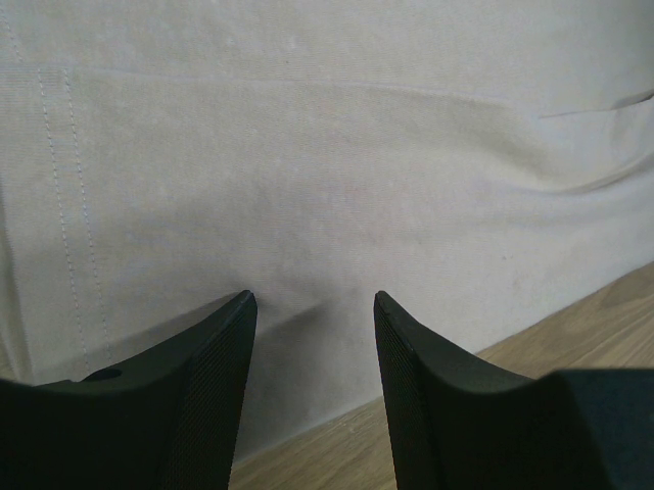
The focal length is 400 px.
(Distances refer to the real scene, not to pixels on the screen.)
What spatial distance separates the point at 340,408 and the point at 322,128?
12.0 centimetres

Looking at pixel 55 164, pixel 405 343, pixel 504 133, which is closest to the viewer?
pixel 405 343

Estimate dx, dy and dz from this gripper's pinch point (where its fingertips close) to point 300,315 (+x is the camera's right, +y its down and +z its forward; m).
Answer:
(-0.005, 0.008, 0.014)

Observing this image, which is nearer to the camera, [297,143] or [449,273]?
[297,143]

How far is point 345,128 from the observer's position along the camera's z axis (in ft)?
0.57

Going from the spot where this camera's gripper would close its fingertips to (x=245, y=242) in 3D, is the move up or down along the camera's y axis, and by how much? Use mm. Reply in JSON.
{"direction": "up", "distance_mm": 22}

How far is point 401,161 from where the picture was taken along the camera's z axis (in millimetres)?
188

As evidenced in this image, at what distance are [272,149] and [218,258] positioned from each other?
4.9 cm

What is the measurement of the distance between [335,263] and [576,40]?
21.9 centimetres

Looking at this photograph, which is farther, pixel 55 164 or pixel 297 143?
pixel 297 143

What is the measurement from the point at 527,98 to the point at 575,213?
76mm

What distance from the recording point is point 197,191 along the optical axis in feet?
0.48

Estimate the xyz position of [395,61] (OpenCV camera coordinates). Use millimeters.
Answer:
(31, -89, 188)

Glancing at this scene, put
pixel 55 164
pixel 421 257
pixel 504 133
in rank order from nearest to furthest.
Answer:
pixel 55 164, pixel 421 257, pixel 504 133

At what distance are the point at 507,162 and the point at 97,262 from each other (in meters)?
0.20

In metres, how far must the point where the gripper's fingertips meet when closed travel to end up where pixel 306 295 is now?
0.02

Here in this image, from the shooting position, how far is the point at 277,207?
0.16 meters

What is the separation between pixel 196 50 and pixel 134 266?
84 mm

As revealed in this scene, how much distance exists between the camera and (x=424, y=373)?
0.246ft

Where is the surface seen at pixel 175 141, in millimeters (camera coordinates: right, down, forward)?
(-56, -40, 145)

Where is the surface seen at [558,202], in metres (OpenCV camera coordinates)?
(0.135, -0.028, 0.235)

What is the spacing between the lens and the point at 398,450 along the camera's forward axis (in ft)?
0.32

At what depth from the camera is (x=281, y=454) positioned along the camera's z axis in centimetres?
15.8

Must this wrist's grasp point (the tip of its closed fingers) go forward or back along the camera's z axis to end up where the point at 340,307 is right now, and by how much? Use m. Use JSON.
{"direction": "forward", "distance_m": 0.023}

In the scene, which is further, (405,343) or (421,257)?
(421,257)

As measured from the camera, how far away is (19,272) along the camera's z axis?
12.4 centimetres

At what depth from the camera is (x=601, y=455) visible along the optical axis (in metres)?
0.03
